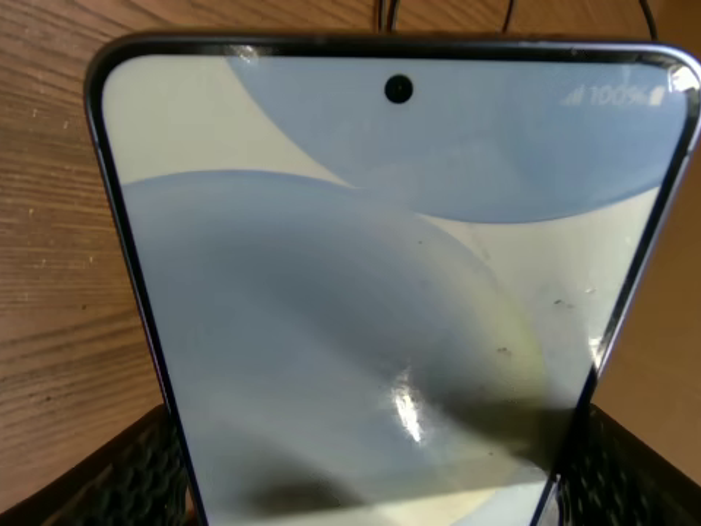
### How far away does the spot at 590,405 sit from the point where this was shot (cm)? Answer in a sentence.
The camera is 8.5 centimeters from the spot at 590,405.

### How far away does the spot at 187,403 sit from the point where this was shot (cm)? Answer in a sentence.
The camera is 8.4 centimeters from the spot at 187,403.

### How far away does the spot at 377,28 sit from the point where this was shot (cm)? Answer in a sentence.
The camera is 33.2 centimeters from the spot at 377,28.

